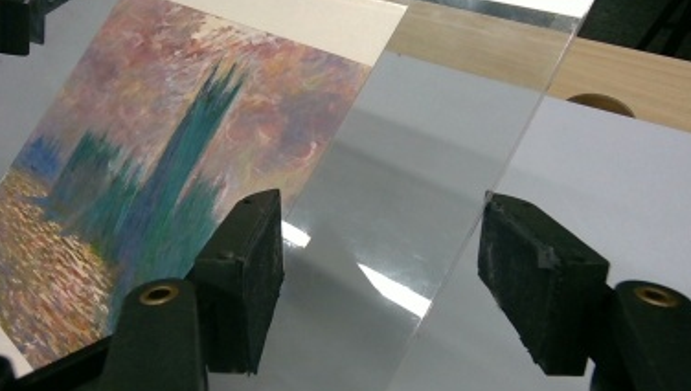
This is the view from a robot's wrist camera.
Checking the spot at (x=574, y=340) against the spot at (x=453, y=296), the one with less depth is the spot at (x=574, y=340).
Measured from the camera, the spot at (x=677, y=147) is 22.9 cm away.
Relative to the camera, the spot at (x=43, y=24) sits at a depth of 21.1 cm.
Of the spot at (x=212, y=283) and the spot at (x=550, y=90), the one sitting further away is the spot at (x=550, y=90).
The distance from the camera to the spot at (x=124, y=368) is 5.0 cm.
